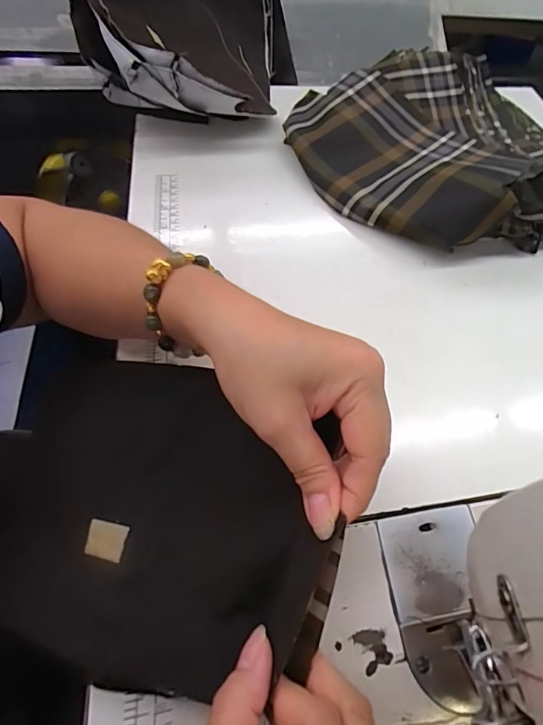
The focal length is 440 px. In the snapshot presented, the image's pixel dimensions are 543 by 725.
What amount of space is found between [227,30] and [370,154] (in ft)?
0.959

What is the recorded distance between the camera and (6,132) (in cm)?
72.9

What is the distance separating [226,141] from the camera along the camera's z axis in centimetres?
47.4

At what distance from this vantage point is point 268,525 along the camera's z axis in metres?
0.248

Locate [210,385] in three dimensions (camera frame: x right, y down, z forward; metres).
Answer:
(-0.038, 0.013, 0.294)

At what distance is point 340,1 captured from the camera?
66.3cm

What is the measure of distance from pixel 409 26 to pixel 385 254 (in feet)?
1.811

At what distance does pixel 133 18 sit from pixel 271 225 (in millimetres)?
285

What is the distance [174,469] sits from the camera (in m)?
0.281

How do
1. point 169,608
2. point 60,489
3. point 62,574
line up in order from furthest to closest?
1. point 60,489
2. point 62,574
3. point 169,608

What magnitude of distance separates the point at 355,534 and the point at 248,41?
0.595 m

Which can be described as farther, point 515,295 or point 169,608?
point 515,295

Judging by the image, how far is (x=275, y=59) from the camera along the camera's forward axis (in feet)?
1.915

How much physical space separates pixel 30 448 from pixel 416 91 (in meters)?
0.503

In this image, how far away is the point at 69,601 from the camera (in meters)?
0.267

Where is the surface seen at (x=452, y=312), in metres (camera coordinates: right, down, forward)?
(0.166, -0.047, 0.383)

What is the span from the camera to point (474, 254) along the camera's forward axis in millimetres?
401

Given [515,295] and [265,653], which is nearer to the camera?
[265,653]

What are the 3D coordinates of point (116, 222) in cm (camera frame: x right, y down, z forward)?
(-11.2, -10.4, 32.6)

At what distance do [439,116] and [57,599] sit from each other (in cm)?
54.0

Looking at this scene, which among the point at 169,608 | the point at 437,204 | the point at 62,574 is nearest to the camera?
the point at 169,608

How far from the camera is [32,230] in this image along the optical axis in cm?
31.5

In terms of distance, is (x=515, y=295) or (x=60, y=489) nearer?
(x=60, y=489)
